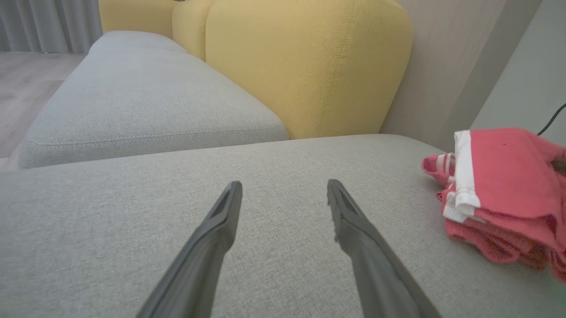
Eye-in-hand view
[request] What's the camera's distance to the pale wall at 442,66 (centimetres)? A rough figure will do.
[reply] 58
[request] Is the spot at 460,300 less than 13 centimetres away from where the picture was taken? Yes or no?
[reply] No
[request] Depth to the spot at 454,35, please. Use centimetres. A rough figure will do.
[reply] 54
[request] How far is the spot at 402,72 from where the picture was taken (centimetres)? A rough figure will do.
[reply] 62
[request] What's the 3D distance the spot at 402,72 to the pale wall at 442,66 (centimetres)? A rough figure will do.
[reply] 10
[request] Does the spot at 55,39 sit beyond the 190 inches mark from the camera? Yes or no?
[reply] No
